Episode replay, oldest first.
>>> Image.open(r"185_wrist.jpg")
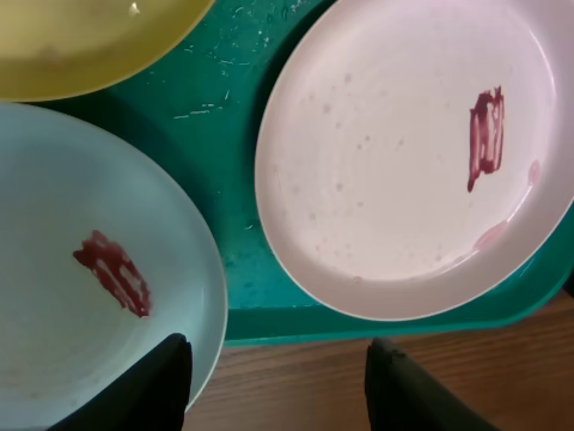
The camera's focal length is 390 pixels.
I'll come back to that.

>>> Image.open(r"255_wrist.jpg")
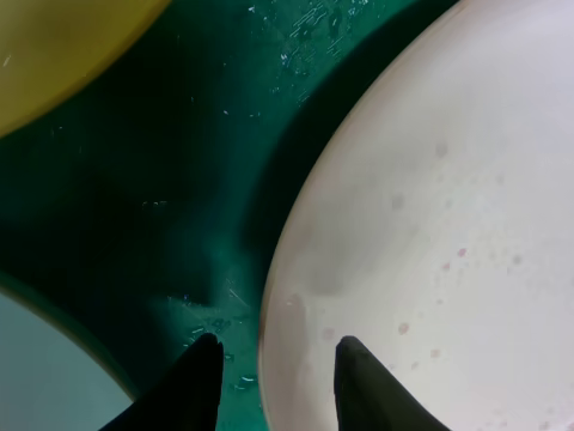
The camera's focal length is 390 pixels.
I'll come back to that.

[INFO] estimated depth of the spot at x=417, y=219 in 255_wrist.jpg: 10.6 centimeters
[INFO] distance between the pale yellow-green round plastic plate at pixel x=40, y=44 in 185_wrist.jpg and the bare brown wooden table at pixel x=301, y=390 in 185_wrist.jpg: 24.8 centimeters
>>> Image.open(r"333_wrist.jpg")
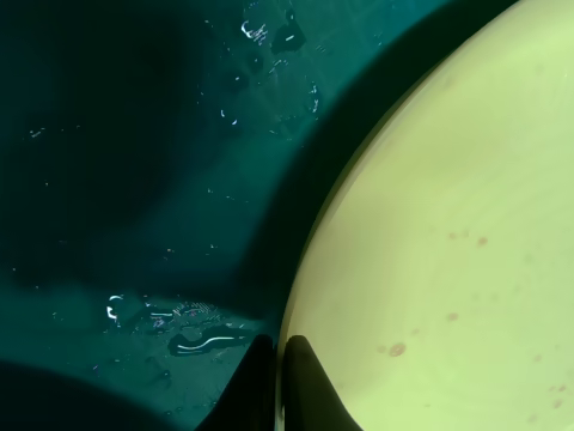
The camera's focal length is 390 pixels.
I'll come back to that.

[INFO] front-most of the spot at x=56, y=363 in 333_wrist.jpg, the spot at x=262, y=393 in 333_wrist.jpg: The spot at x=262, y=393 in 333_wrist.jpg
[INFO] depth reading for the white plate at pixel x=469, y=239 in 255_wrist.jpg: 11.2 centimeters
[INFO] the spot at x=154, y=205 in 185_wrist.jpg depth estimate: 18.0 centimeters
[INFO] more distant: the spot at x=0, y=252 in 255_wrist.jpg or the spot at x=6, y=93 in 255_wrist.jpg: The spot at x=0, y=252 in 255_wrist.jpg
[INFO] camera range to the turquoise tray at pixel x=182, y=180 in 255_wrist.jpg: 9.3 centimeters
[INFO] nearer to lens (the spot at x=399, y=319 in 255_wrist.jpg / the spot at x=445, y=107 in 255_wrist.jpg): The spot at x=445, y=107 in 255_wrist.jpg
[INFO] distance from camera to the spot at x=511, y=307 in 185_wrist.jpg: 26.2 centimeters
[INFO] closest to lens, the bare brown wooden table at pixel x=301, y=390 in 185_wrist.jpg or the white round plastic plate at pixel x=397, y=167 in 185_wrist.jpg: The white round plastic plate
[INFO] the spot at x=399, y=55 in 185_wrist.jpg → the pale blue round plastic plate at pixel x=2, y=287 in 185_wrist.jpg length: 21.9 centimeters
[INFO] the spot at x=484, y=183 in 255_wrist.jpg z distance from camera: 10.6 centimeters
